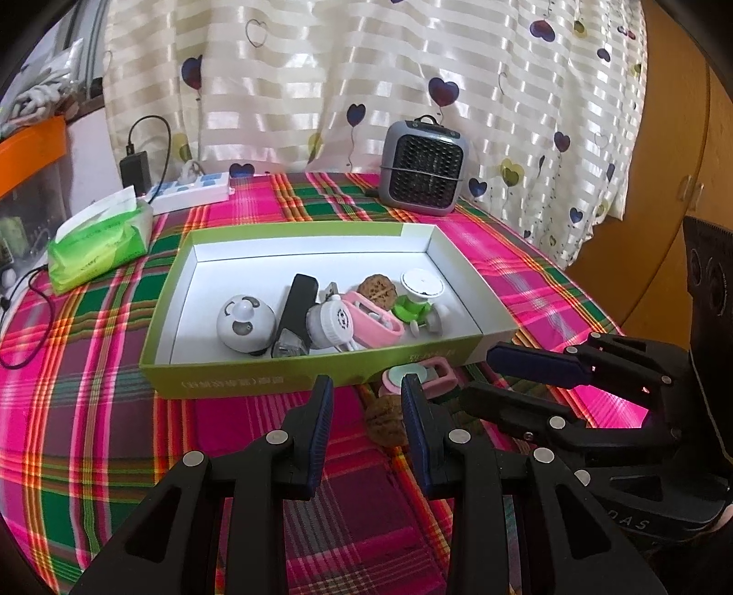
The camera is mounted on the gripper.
**Which is further off, pixel column 343, row 424 or pixel column 364, row 483?**
Pixel column 343, row 424

**Depth of pixel column 521, row 356 from the viewer?**
Around 13.2 cm

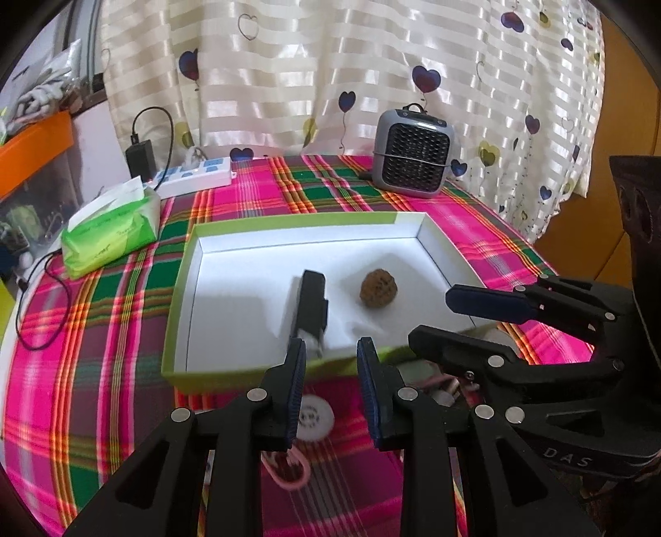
**Which is further off, pixel column 231, row 285 or pixel column 174, row 126?**
Pixel column 174, row 126

**Depth of pixel column 391, row 163 from the viewer?**
Around 33.5 cm

